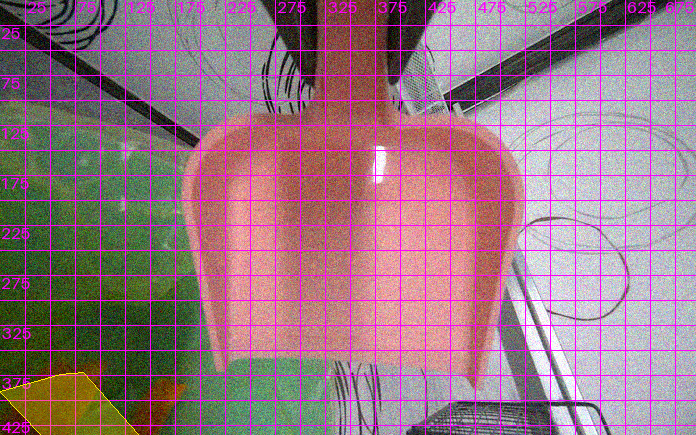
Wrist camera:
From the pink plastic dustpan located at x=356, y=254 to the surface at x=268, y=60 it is 395 mm.
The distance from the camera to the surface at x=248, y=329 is 140 mm.
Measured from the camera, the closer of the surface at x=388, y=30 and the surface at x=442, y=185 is the surface at x=388, y=30.
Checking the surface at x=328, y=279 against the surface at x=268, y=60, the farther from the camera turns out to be the surface at x=268, y=60.
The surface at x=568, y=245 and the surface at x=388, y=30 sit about 361 mm from each other.
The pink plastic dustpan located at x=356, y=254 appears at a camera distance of 132 mm.
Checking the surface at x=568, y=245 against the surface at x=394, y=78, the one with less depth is the surface at x=394, y=78.
